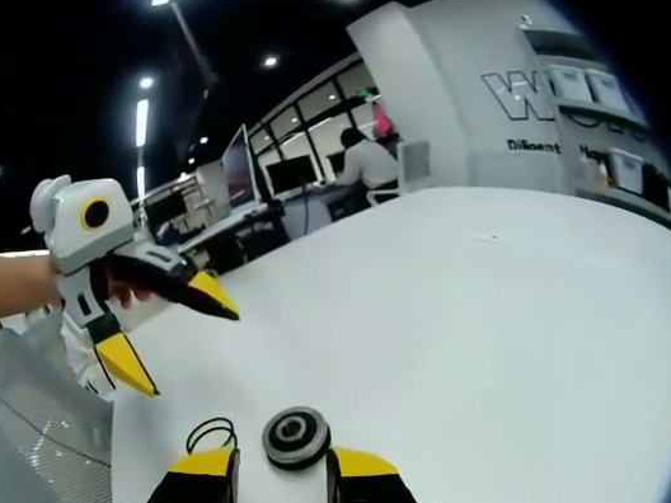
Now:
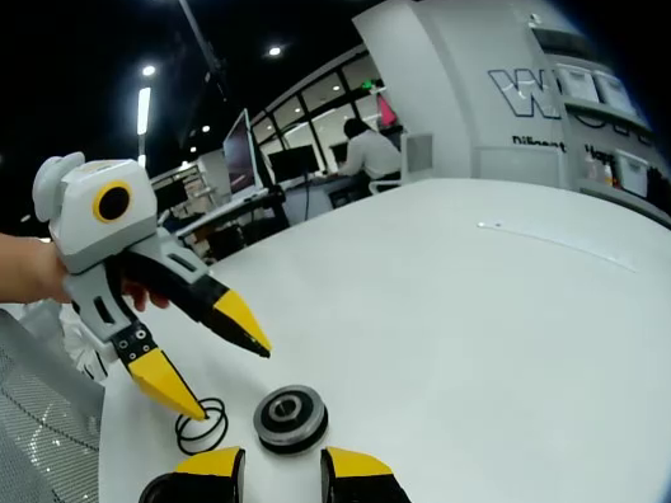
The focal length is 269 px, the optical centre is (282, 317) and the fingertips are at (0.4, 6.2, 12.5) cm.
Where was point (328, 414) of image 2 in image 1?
[330, 433]
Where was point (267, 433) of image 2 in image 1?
[275, 452]
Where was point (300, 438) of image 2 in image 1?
[305, 456]
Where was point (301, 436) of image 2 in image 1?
[306, 454]
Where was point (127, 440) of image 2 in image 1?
[140, 456]
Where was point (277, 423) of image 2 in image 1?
[284, 443]
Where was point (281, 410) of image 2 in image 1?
[287, 431]
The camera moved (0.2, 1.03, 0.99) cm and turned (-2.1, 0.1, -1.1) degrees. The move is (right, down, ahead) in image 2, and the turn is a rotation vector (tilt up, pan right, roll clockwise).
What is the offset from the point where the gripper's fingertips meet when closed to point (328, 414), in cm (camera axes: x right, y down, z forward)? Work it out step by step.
Same point in image 1: (330, 433)
Lens distortion: small
Corrected for the turn = (330, 433) rotated by (2.1, -0.1, 1.1) degrees = (327, 422)
Disparity in y = 422 - 414 = 8 px, too small to triangulate
Estimated depth: about 15.6 cm
Right of the camera: about 2.8 cm
Down from the camera: about 6.0 cm
From the fingertips = (right, down, depth) - fingertips = (2.8, 6.0, 15.6) - (0.4, 6.2, 12.5) = (2.4, -0.2, 3.1) cm
Between the fingers? no
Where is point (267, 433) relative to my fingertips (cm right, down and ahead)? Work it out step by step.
Same point in image 1: (275, 452)
Lens distortion: small
Corrected for the turn = (275, 452) rotated by (2.1, -0.1, 1.1) degrees = (272, 440)
Disparity in y = 440 - 433 = 7 px, too small to triangulate
Estimated depth: about 13.7 cm
Right of the camera: about -0.8 cm
Down from the camera: about 6.4 cm
From the fingertips = (right, down, depth) - fingertips = (-0.8, 6.4, 13.7) - (0.4, 6.2, 12.5) = (-1.2, 0.2, 1.2) cm
Between the fingers? maybe
